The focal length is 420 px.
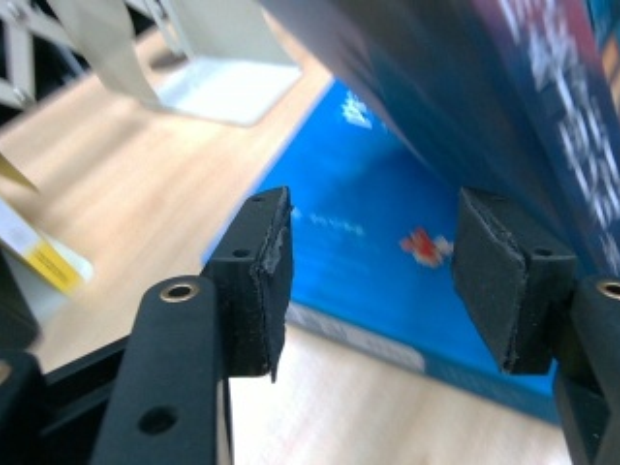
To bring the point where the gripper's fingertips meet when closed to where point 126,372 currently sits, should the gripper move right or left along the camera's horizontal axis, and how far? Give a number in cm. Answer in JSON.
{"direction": "left", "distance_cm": 4.4}

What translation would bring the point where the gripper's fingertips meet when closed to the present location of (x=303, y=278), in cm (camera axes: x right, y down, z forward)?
(-2.3, 2.0, 9.1)

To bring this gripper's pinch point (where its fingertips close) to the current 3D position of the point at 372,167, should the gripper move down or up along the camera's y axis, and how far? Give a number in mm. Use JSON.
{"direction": "up", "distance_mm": 38}

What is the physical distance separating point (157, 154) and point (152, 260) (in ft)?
0.371

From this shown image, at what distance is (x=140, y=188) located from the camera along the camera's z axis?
32.5cm

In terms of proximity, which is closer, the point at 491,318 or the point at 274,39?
the point at 491,318

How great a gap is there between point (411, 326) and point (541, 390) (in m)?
0.053

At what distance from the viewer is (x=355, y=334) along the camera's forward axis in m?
0.189

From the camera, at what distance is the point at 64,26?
349 millimetres

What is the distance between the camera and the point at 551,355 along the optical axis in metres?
0.078

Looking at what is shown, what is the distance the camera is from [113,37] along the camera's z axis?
32.9 cm

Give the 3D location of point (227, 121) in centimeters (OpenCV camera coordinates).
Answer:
(-6.7, -9.3, 35.7)

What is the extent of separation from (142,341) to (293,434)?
142 mm

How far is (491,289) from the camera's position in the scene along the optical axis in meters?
0.086

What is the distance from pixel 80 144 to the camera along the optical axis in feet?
1.272

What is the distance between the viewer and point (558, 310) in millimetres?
74

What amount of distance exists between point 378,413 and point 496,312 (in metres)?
0.117

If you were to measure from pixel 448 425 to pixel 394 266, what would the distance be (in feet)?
0.233

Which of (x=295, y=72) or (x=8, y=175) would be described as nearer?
(x=8, y=175)

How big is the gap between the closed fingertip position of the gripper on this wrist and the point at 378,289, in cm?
8.1

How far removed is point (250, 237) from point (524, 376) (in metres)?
0.125

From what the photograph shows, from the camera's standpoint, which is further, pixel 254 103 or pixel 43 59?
pixel 43 59

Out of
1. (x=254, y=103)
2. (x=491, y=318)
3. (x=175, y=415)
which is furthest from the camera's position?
(x=254, y=103)

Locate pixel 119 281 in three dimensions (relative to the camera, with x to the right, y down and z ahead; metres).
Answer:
(-0.116, 0.030, 0.269)

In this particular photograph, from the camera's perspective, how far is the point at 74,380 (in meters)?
0.069

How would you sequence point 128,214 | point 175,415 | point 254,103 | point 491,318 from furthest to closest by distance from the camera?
point 254,103
point 128,214
point 491,318
point 175,415

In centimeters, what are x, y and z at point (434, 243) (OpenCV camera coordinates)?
(5.9, 0.5, 19.5)
